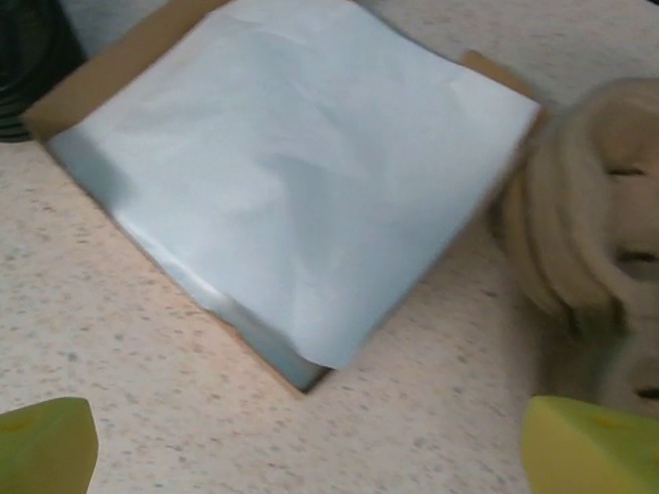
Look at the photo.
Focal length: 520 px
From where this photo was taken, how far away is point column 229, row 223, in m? Maybe 0.279 m.
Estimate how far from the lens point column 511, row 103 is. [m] Roughly 0.307 m.
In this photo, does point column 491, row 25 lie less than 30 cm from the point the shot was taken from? No
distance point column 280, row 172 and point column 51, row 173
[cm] About 14.6 cm.
